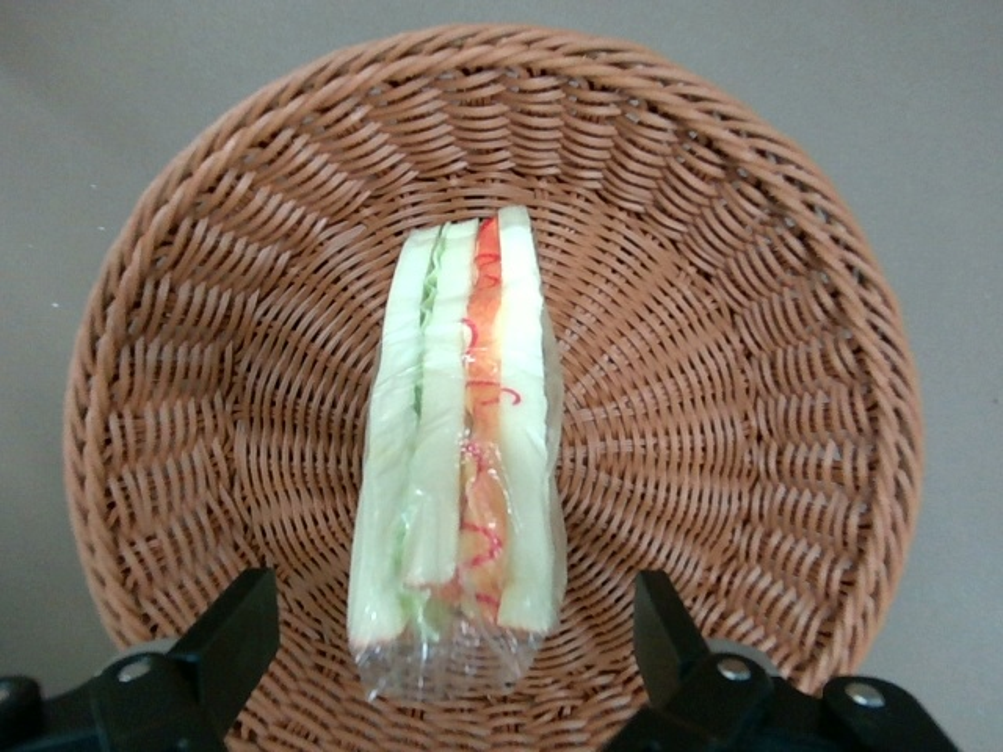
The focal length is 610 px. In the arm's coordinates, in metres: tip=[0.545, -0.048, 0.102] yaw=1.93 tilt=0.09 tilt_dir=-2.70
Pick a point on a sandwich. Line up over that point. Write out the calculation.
Sandwich: at (463, 453)
Where the gripper would land: (460, 578)
Offset right in the image ≈ 0.002 m
Offset up in the image ≈ 0.034 m
Image right, in the arm's axes = (cos(yaw), sin(yaw)) = (cos(1.93), sin(1.93)) = (-0.352, 0.936)
Image up, in the arm's axes = (-sin(yaw), cos(yaw)) = (-0.936, -0.352)
Move = offset right × image right + offset up × image up = 0.002 × (-0.352, 0.936) + 0.034 × (-0.936, -0.352) = (-0.033, -0.010) m
Target = tip + move = (0.545, -0.048) + (-0.033, -0.010) = (0.512, -0.058) m
Length of the move = √((-0.033)² + (-0.010)²) = 0.034 m
Lined up already (within 0.02 m)? 0.034 ≥ 0.02, so no
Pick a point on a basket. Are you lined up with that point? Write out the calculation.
Basket: at (753, 390)
Where the gripper would land: (460, 578)
Offset right in the image ≈ 0.113 m
Offset up in the image ≈ 0.041 m
Image right, in the arm's axes = (cos(yaw), sin(yaw)) = (cos(1.93), sin(1.93)) = (-0.352, 0.936)
Image up, in the arm's axes = (-sin(yaw), cos(yaw)) = (-0.936, -0.352)
Move = offset right × image right + offset up × image up = 0.113 × (-0.352, 0.936) + 0.041 × (-0.936, -0.352) = (-0.078, 0.091) m
Target = tip + move = (0.545, -0.048) + (-0.078, 0.091) = (0.467, 0.043) m
Length of the move = √((-0.078)² + 0.091²) = 0.120 m
Lined up (within 0.02 m)? 0.120 ≥ 0.02, so no
